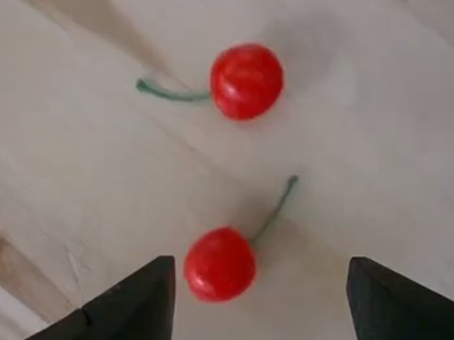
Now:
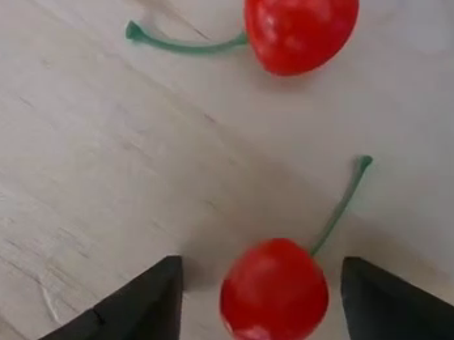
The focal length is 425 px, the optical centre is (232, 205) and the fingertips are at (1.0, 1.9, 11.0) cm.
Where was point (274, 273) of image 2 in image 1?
[219, 250]
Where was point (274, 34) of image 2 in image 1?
[228, 94]
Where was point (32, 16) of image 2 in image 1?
[74, 71]
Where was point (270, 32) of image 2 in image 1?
[226, 92]
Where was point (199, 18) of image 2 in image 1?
[185, 76]
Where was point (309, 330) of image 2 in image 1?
[243, 288]
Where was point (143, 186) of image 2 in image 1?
[142, 189]
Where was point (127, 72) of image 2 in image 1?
[135, 111]
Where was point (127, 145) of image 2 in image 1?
[134, 160]
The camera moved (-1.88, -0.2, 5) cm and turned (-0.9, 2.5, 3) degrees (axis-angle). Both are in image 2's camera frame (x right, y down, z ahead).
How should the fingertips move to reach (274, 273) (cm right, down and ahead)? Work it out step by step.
Match in image 1: (219, 250)
Lens distortion: small
Without the rotation = (219, 250) rotated by (0.9, -2.5, -3) degrees = (203, 244)
Parallax in x = 203 − 274 = -71 px
Pixels from centre = 203 − 232 = -29 px
Depth = (focal length × move right − pixels from centre × move ahead) / parallax = (425 × (-1.88) − (-29) × 5) / (-71) = (-799 − (-145)) / (-71) = -654 / (-71) = 9.2 cm
Right of the camera = (x − centre x) × depth / focal length = (274 − 232) × 9.2 / 425 = 0.9 cm
Down from the camera = (y − centre y) × depth / focal length = (273 − 205) × 9.2 / 425 = 1.5 cm
From the fingertips = (right, down, depth) − fingertips = (0.9, 1.5, 9.2) − (1.0, 1.9, 11.0) = (-0.1, -0.4, -1.8) cm
Is that point where the fingertips would close? yes
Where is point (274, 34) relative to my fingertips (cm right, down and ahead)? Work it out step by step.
Match in image 1: (228, 94)
Lens distortion: small
Without the rotation = (228, 94) rotated by (0.9, -2.5, -3) degrees = (203, 88)
Parallax in x = 203 − 274 = -71 px
Pixels from centre = 203 − 232 = -29 px
Depth = (focal length × move right − pixels from centre × move ahead) / parallax = (425 × (-1.88) − (-29) × 5) / (-71) = (-799 − (-145)) / (-71) = -654 / (-71) = 9.2 cm
Right of the camera = (x − centre x) × depth / focal length = (274 − 232) × 9.2 / 425 = 0.9 cm
Down from the camera = (y − centre y) × depth / focal length = (34 − 205) × 9.2 / 425 = -3.7 cm
From the fingertips = (right, down, depth) − fingertips = (0.9, -3.7, 9.2) − (1.0, 1.9, 11.0) = (-0.1, -5.6, -1.8) cm
Is that point where the fingertips would close? no
